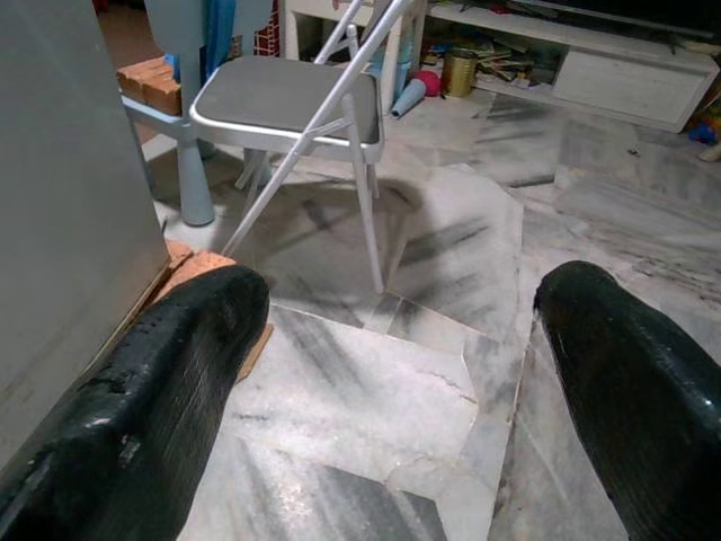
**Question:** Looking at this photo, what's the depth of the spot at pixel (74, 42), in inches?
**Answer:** 21.1 in

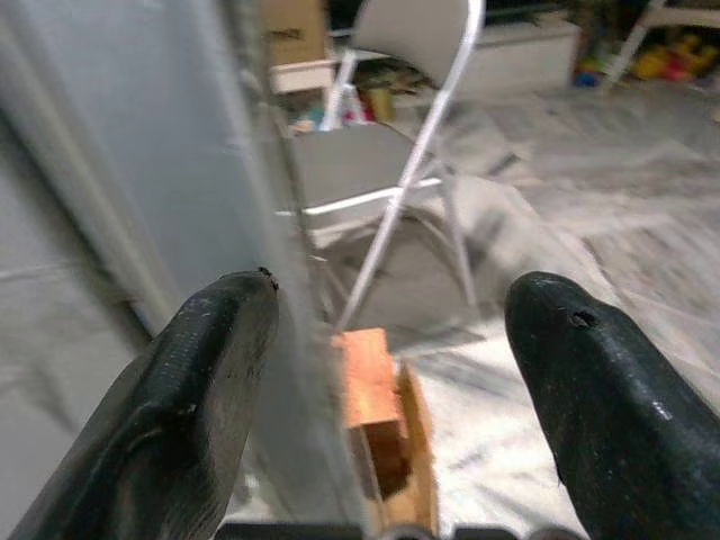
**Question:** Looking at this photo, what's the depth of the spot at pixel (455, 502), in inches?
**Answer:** 32.6 in

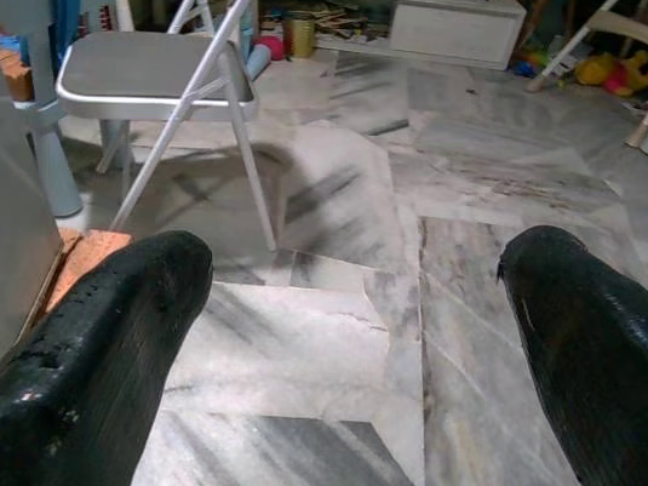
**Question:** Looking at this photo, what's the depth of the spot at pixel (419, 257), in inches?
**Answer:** 49.0 in

